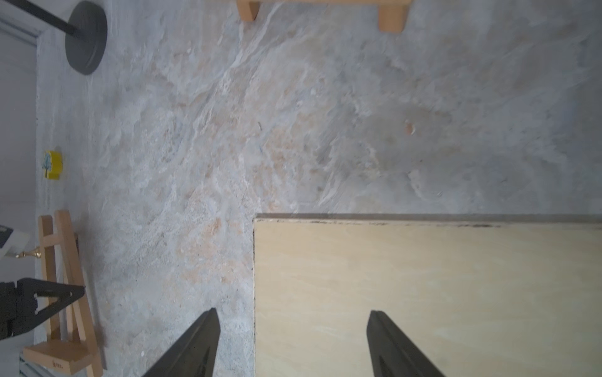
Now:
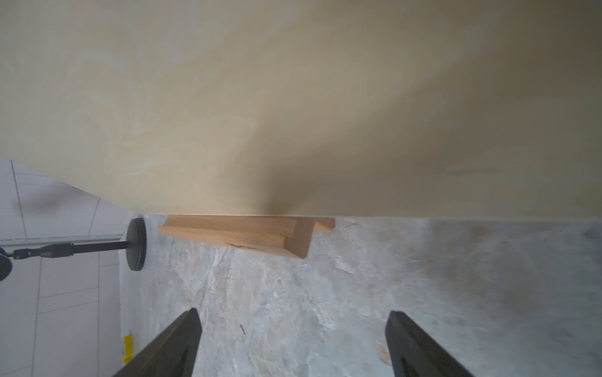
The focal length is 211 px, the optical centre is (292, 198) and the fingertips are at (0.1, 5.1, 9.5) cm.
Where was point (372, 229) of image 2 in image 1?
[438, 34]
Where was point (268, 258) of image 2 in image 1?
[315, 58]
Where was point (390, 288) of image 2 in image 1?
[434, 81]
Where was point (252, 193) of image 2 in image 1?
out of view
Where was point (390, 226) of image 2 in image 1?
[456, 32]
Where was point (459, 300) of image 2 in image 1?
[484, 86]
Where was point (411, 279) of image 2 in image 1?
[454, 73]
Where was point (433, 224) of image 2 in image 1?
[490, 32]
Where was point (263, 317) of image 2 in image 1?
[291, 112]
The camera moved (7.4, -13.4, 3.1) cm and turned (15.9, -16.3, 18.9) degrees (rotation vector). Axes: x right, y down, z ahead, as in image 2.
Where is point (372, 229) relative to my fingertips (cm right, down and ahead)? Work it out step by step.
Match in image 1: (438, 34)
Lens distortion: small
Corrected for the turn = (438, 34) rotated by (-15.9, 16.3, -18.9) degrees = (445, 45)
Shift in y = 45 − 229 = -184 px
Pixels from centre = 45 − 198 = -153 px
Depth = (focal length × move down − pixels from centre × move ahead) ÷ shift = (211 × (-13.4) − (-153) × 3.1) ÷ (-184) = (-2827.4 − (-474.3)) ÷ (-184) = -2353.1 ÷ (-184) = 12.8 cm
Right of the camera = (x − centre x) × depth ÷ focal length = (372 − 292) × 12.8 ÷ 211 = 4.9 cm
Down from the camera = (y − centre y) × depth ÷ focal length = (229 − 198) × 12.8 ÷ 211 = 1.9 cm
Offset = (right, down, depth) − fingertips = (4.9, 1.9, 12.8) − (0.1, 5.1, 9.5) = (4.8, -3.2, 3.3) cm
Is that point where the fingertips would close? no
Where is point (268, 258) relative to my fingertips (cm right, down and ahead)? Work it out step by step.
Match in image 1: (315, 58)
Lens distortion: small, but non-square pixels can throw off triangulation
Depth by eye ≈ 20.3 cm
Right of the camera ≈ -2.3 cm
Down from the camera ≈ 5.4 cm
Offset = (right, down, depth) − fingertips = (-2.3, 5.4, 20.3) − (0.1, 5.1, 9.5) = (-2.4, 0.3, 10.8) cm
Is that point where the fingertips would close? no
